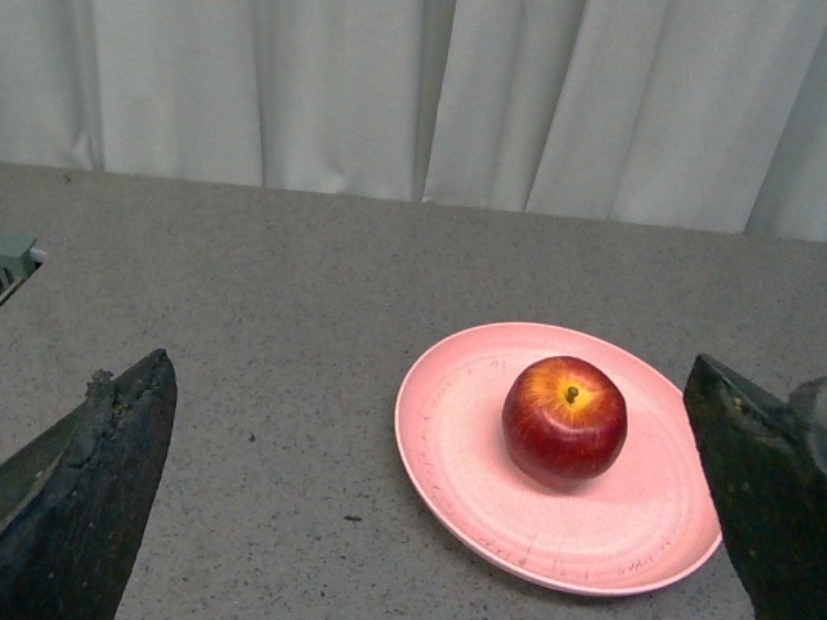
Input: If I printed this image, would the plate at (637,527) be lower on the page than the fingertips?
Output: Yes
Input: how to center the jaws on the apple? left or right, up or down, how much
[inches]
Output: Right 4.4 in and down 8.3 in
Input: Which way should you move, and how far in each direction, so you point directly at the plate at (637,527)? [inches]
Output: Right 6.4 in and down 10.9 in
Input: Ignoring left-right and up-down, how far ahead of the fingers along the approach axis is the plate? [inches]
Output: 6.9 in
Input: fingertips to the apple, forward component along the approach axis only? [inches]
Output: 7.8 in
